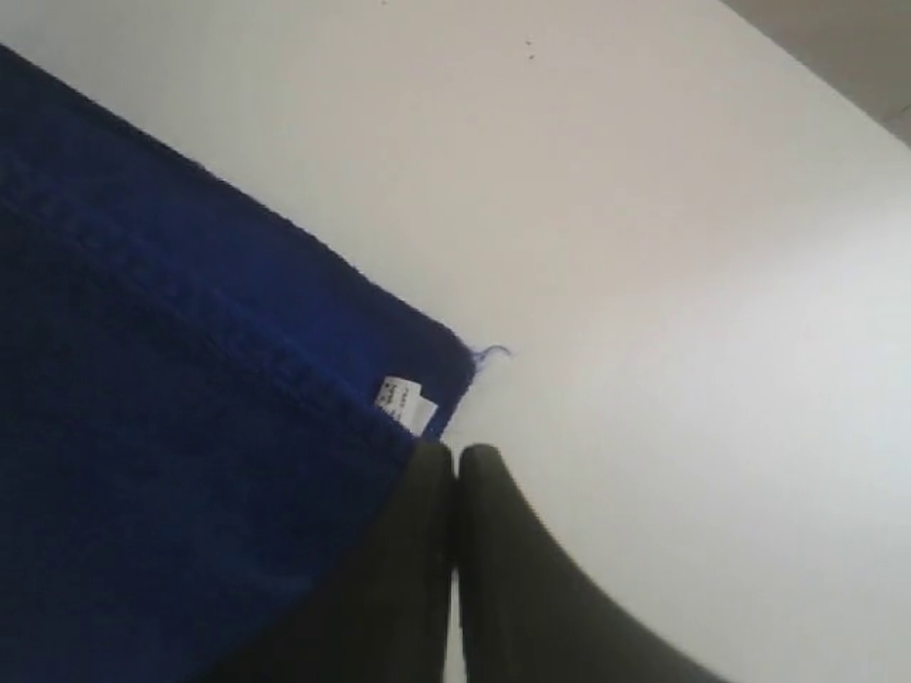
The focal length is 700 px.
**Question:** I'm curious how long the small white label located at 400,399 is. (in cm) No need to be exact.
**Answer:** 2 centimeters

